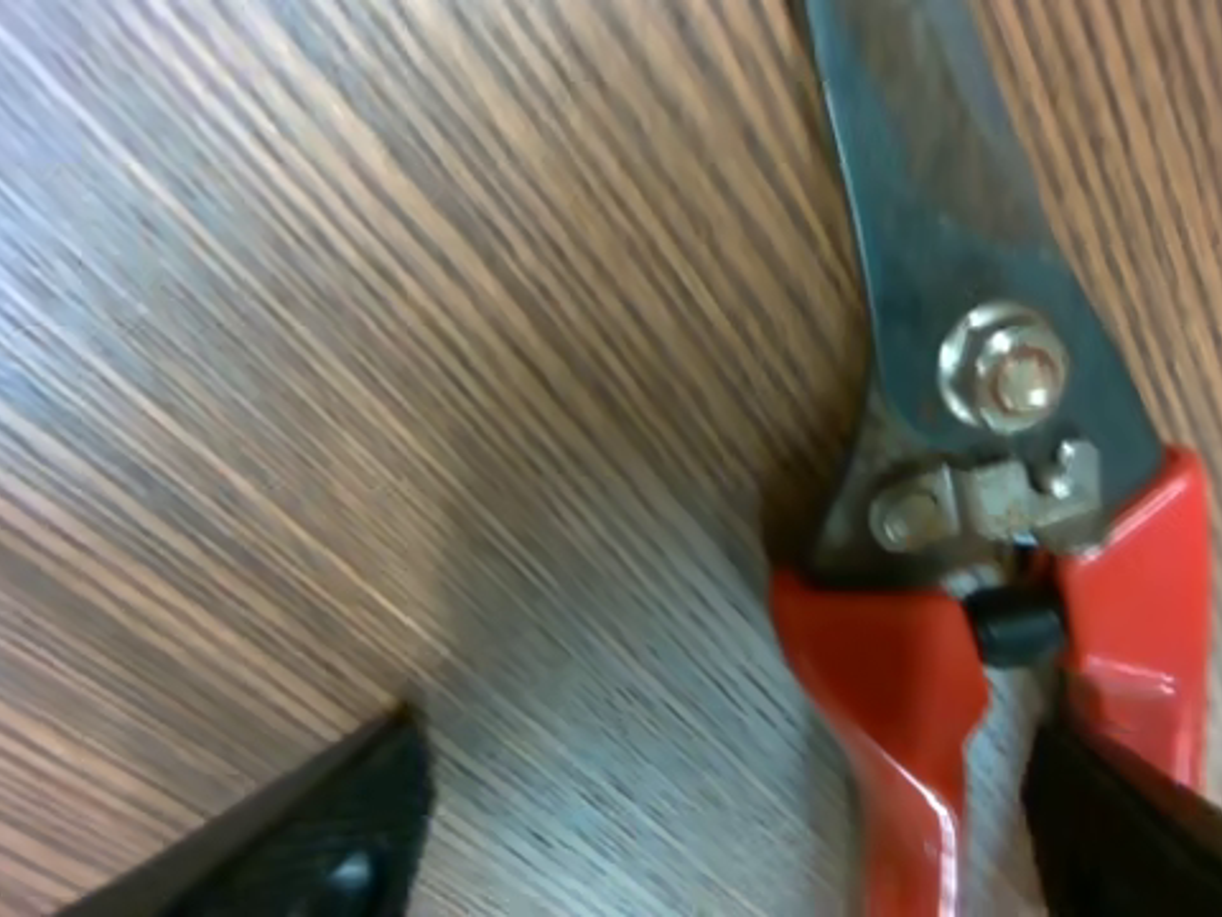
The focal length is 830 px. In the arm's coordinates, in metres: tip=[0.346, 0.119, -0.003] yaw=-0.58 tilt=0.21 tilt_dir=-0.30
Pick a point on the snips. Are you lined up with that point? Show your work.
Snips: at (1001, 485)
Where the gripper would land: (711, 696)
Error right in the image ≈ 0.032 m
Error up in the image ≈ 0.030 m
Image right, in the arm's axes = (cos(yaw), sin(yaw)) = (cos(-0.58), sin(-0.58)) = (0.836, -0.548)
Image up, in the arm's axes = (-sin(yaw), cos(yaw)) = (0.548, 0.836)
Move = error right × image right + error up × image up = 0.032 × (0.836, -0.548) + 0.030 × (0.548, 0.836) = (0.043, 0.008) m
Goal = tip + move = (0.346, 0.119) + (0.043, 0.008) = (0.389, 0.127) m
Length of the move = √(0.043² + 0.008²) = 0.044 m
Lined up (within 0.02 m)? 0.044 ≥ 0.02, so no
